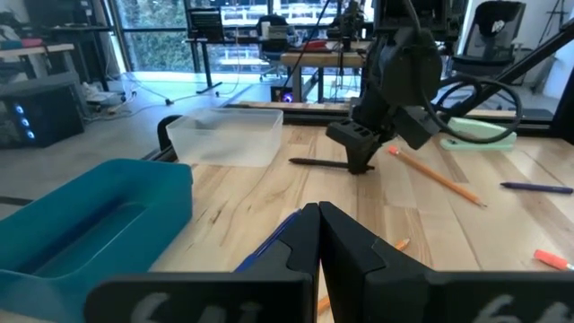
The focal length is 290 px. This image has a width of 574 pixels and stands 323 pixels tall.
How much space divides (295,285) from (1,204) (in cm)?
249.9

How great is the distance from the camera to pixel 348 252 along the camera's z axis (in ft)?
0.223

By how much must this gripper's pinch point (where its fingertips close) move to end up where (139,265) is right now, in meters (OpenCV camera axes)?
(-0.157, 0.079, 0.171)

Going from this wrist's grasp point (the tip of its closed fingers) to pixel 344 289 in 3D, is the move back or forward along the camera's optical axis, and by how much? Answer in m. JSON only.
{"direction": "back", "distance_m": 0.037}

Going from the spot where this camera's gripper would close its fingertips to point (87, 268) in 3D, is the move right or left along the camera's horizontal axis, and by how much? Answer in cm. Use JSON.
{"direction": "left", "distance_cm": 16.5}

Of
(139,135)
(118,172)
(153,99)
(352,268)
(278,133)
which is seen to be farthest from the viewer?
(153,99)

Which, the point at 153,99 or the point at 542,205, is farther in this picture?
the point at 153,99

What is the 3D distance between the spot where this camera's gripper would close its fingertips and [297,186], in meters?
0.328

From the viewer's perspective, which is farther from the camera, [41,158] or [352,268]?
[41,158]

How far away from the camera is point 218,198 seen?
0.410 meters

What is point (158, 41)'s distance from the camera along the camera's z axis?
433.7 cm

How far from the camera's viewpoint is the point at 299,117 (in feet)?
2.216

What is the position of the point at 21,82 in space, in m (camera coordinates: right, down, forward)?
(-2.395, -0.735, 2.570)

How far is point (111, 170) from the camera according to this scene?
375 millimetres

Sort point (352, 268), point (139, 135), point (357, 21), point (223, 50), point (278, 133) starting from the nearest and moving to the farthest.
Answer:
point (352, 268), point (278, 133), point (357, 21), point (139, 135), point (223, 50)

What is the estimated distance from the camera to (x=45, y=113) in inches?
98.17

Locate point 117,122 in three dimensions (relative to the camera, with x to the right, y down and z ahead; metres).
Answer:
(-1.852, -0.448, 3.088)

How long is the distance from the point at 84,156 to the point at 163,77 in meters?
2.582

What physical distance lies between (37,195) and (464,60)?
4.108 m

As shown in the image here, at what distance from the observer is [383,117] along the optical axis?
390 millimetres

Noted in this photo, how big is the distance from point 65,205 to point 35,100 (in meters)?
2.875

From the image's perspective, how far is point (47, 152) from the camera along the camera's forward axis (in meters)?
2.439

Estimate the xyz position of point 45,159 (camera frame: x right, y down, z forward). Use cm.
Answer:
(-197.5, -4.1, 231.8)

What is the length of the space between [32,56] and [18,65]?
0.471ft

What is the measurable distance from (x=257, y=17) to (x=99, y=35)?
200.6 cm

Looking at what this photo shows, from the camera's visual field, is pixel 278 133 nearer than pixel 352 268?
No

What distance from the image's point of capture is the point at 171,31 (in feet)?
13.948
